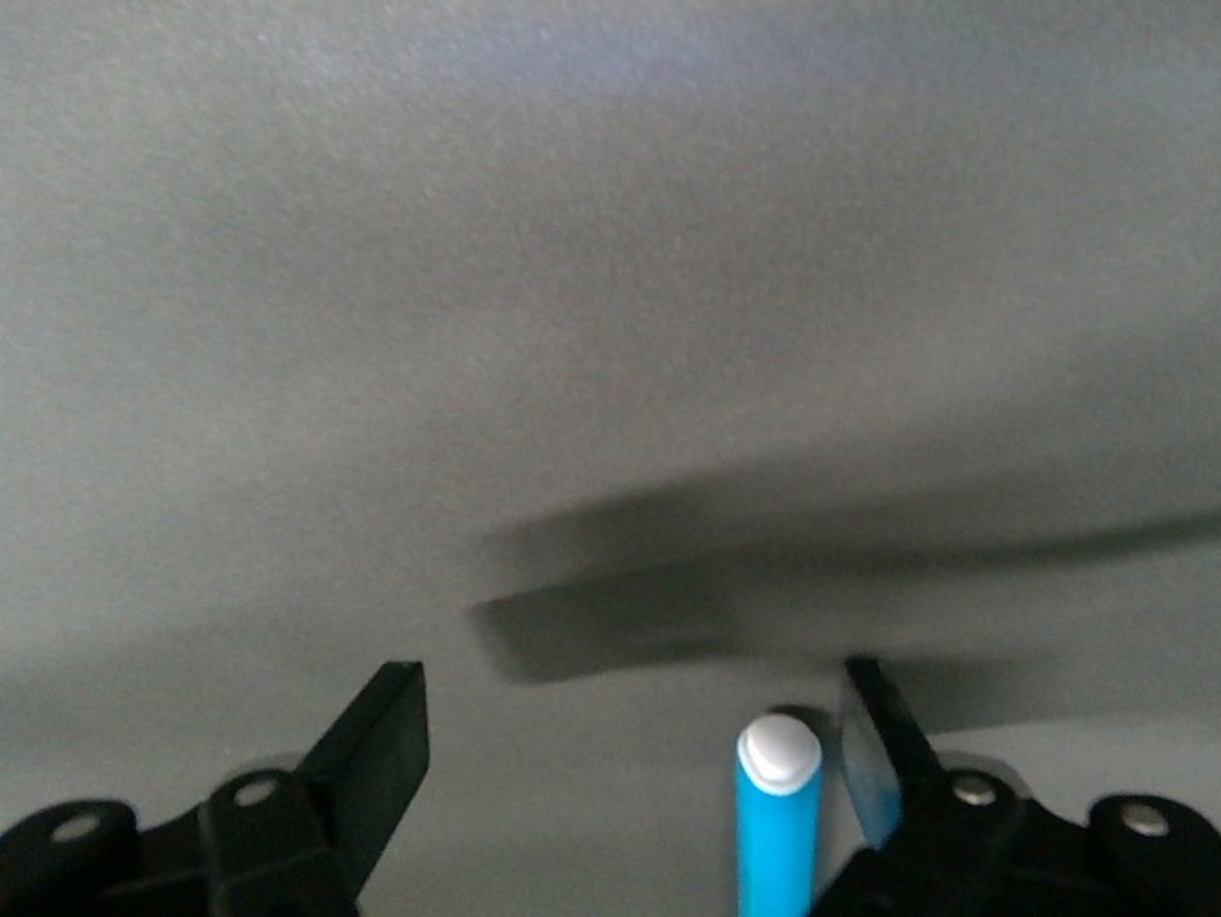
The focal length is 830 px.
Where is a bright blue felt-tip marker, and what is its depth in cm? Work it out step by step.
Pixel: (777, 747)
Endpoints: (739, 815), (817, 815)
Size in the image = 817 - 739 = 78 px
Actual size ≈ 1.4 cm
Distance from the camera = focal length · actual size / size in the image = 830 · 1.4 / 78 = 14.9 cm
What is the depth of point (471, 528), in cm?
13.2
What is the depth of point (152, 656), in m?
0.165
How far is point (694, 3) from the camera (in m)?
0.088
